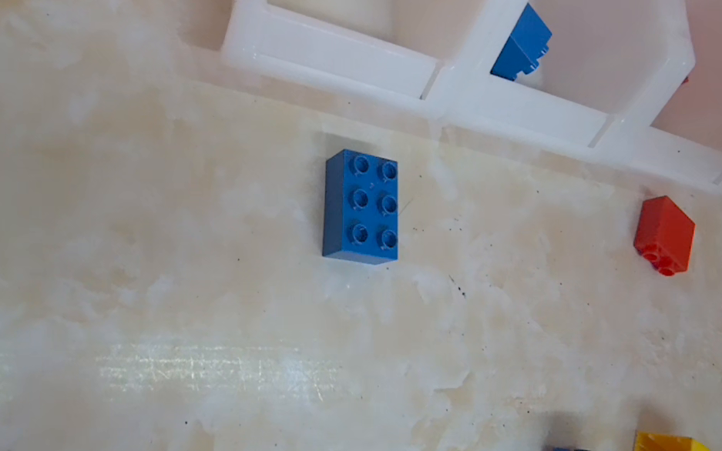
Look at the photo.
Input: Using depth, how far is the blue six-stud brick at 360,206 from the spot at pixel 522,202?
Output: 13.4 centimetres
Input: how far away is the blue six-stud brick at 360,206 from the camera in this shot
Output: 25.0 centimetres
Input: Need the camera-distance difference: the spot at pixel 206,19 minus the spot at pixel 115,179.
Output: 3.7 centimetres
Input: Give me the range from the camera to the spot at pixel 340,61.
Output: 23.9 centimetres
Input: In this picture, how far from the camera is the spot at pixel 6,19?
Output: 19.6 centimetres
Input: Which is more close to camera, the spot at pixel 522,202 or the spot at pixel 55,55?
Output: the spot at pixel 55,55
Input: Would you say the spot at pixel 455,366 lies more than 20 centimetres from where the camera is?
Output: yes
